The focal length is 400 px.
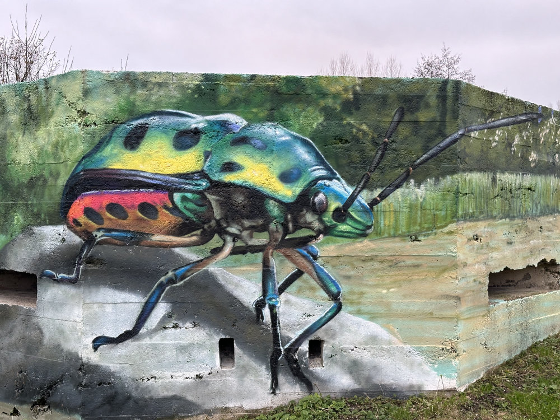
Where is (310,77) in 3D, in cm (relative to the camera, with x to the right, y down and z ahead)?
(29, -125, 379)

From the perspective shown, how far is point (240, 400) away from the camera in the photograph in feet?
12.7

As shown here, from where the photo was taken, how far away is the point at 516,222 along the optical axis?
4715 mm

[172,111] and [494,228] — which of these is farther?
[494,228]

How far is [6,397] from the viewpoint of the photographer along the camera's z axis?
13.6 ft

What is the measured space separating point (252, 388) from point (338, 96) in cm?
293

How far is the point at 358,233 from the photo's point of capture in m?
3.88

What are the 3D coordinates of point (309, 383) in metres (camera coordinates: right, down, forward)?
(0.29, 1.69, 3.91)

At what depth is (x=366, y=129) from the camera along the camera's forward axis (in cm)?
386

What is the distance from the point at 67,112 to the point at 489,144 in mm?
4284

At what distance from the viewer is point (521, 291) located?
533 centimetres

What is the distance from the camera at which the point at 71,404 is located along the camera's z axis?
12.5 feet

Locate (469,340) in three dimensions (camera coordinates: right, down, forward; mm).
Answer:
(1925, 1328, 4066)

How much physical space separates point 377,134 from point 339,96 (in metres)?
0.51

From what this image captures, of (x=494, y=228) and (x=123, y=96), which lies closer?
(x=123, y=96)

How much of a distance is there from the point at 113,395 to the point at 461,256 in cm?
362

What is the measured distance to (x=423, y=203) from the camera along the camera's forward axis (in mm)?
3918

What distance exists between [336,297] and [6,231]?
3412mm

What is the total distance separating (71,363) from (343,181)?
123 inches

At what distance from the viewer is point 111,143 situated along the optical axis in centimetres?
372
